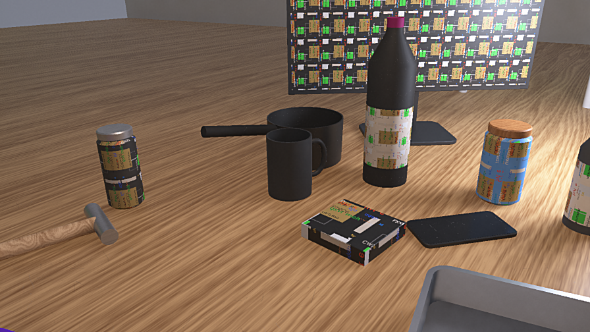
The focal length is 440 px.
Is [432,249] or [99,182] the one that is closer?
[432,249]

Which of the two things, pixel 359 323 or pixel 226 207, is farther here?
pixel 226 207

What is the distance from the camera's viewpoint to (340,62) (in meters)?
1.066

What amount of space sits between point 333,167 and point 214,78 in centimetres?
106.6

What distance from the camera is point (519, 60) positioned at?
3.567 ft

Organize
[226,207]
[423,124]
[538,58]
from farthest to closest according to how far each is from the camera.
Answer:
1. [538,58]
2. [423,124]
3. [226,207]

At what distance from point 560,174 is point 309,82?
580mm

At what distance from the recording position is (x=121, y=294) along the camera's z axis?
57.7 cm

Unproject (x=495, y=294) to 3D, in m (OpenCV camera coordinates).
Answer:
(0.235, 0.150, 0.520)

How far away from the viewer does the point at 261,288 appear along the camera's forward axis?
583 mm

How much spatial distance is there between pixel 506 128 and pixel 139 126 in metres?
0.941

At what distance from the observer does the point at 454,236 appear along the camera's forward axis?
2.228ft

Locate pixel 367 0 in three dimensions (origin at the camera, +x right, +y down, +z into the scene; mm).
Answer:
(165, -378, 1016)

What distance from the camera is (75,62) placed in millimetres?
2281

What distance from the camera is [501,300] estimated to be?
51.9cm

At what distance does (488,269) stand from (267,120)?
533 mm

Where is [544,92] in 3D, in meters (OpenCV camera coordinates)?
(0.874, -0.257, 1.555)

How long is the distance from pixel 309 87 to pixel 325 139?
214mm

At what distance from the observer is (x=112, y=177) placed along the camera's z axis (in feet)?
2.499

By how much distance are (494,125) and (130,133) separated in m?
0.622

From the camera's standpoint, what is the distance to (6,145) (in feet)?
3.663

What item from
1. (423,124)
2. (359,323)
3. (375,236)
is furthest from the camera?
(423,124)

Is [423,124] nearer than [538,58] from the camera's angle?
Yes
